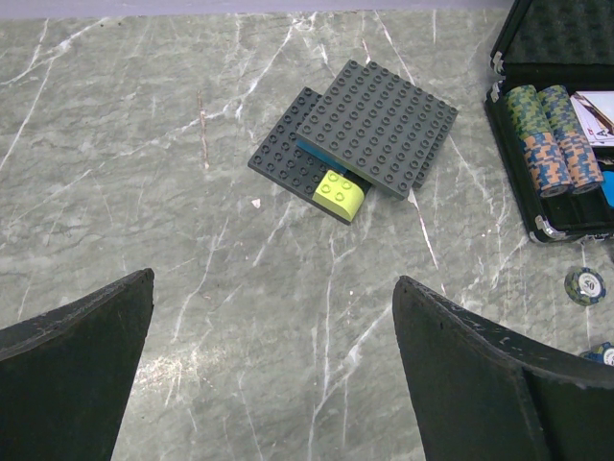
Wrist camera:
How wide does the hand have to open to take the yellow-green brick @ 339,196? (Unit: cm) Something like 4.8 centimeters.
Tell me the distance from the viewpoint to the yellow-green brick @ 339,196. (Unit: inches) 16.8 inches.
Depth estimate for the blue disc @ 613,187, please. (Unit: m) It's roughly 0.501 meters from the lens.
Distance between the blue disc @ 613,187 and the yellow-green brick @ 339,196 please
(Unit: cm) Around 35.4 centimeters, point to point.
